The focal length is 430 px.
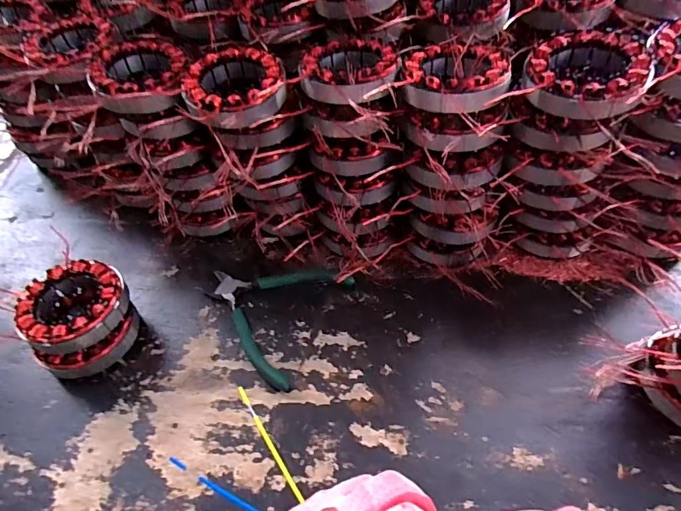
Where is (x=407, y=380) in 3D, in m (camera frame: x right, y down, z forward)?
(0.058, 0.109, 0.372)

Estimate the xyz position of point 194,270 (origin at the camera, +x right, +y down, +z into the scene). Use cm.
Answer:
(-15.8, 1.6, 46.3)

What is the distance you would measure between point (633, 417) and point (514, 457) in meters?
0.102

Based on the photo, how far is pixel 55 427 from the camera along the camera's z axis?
366 millimetres

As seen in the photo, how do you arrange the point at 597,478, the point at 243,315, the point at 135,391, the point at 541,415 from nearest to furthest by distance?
the point at 597,478, the point at 541,415, the point at 135,391, the point at 243,315

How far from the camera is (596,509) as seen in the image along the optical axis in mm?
297

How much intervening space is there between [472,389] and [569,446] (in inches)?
3.11

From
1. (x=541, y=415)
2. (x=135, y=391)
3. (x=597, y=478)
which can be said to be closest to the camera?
(x=597, y=478)

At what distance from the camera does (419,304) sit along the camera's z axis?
42.1 centimetres

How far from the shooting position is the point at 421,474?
321 mm

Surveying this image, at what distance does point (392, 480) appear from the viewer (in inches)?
10.05

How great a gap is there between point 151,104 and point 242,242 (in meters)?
0.174

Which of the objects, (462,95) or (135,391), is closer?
(462,95)

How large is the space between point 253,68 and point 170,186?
0.471 ft

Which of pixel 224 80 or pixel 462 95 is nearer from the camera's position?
pixel 462 95

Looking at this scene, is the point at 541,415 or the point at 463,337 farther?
the point at 463,337

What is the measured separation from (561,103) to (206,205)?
0.351 metres

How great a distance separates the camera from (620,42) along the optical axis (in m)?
0.337

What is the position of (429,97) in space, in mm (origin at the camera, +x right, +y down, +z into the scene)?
(70, -125, 339)

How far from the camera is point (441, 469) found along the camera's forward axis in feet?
1.057

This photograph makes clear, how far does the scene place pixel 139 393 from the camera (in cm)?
38.1

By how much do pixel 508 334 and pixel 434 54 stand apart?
25.8cm

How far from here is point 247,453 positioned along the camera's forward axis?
340mm
